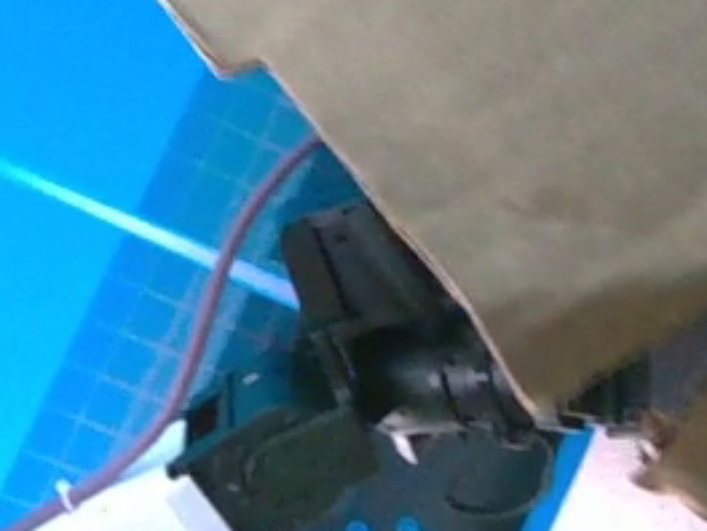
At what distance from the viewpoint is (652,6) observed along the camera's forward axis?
0.105m

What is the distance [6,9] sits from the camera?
0.797 m

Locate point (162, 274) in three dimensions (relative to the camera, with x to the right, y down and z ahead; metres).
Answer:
(-0.151, 0.006, 0.847)

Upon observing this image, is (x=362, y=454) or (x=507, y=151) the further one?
(x=362, y=454)

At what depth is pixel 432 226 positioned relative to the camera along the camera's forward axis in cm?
9.6

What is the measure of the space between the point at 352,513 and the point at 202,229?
0.881 ft

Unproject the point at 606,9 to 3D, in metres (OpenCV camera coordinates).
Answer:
(0.026, -0.027, 0.106)

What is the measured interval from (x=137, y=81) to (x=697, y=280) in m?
0.773

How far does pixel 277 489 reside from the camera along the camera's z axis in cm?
47.3

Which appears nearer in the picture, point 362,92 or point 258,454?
point 362,92

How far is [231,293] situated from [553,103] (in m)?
0.769

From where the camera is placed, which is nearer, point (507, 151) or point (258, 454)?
point (507, 151)

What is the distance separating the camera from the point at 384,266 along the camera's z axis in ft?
1.504

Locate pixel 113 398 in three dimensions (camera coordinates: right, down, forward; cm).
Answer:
(-18.7, 10.2, 85.5)

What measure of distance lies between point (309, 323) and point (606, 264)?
38.8cm

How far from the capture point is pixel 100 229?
2.734 ft

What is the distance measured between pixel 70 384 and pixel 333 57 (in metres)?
0.777

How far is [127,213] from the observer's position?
835mm

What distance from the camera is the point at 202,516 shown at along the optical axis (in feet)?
1.552

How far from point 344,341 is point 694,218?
0.382 metres

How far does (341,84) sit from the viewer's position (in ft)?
0.353
